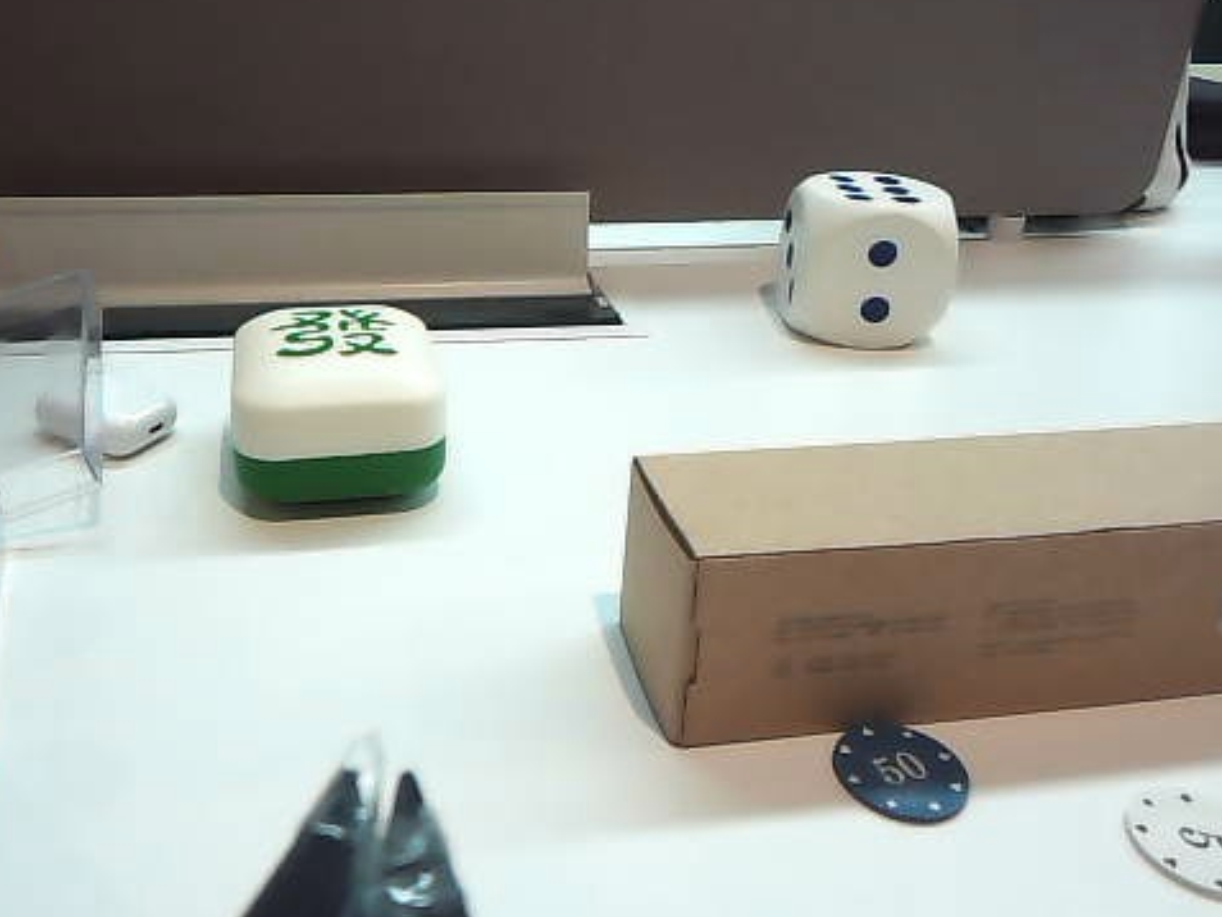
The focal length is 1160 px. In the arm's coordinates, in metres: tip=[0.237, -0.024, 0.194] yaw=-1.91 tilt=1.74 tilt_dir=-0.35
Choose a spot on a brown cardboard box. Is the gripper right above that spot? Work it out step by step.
Brown cardboard box: at (831, 587)
Going straight down, the gripper lands: below the picture
Error right in the picture ≈ 0.108 m
Error up in the picture ≈ 0.220 m
Picture right, in the arm's axes = (cos(yaw), sin(yaw)) = (cos(-1.91), sin(-1.91)) = (-0.333, -0.943)
Picture up, in the arm's axes = (-sin(yaw), cos(yaw)) = (0.943, -0.333)
Move = error right * picture right + error up * picture up = 0.108 * (-0.333, -0.943) + 0.220 * (0.943, -0.333) = (0.171, -0.175) m
Goal = tip + move = (0.237, -0.024) + (0.171, -0.175) = (0.408, -0.199) m
Length of the move = sqrt(0.171^2 + (-0.175)^2) = 0.245 m
Lined up (within 0.02 m)? 0.245 >= 0.02, so no
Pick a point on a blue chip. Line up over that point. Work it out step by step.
Blue chip: at (905, 774)
Going straight down, the gripper lands: below the picture
Error right in the picture ≈ 0.129 m
Error up in the picture ≈ 0.206 m
Picture right, in the arm's axes = (cos(yaw), sin(yaw)) = (cos(-1.91), sin(-1.91)) = (-0.333, -0.943)
Picture up, in the arm's axes = (-sin(yaw), cos(yaw)) = (0.943, -0.333)
Move = error right * picture right + error up * picture up = 0.129 * (-0.333, -0.943) + 0.206 * (0.943, -0.333) = (0.151, -0.190) m
Goal = tip + move = (0.237, -0.024) + (0.151, -0.190) = (0.388, -0.214) m
Length of the move = sqrt(0.151^2 + (-0.190)^2) = 0.243 m
Lined up to begin with (within 0.02 m)? 0.243 >= 0.02, so no
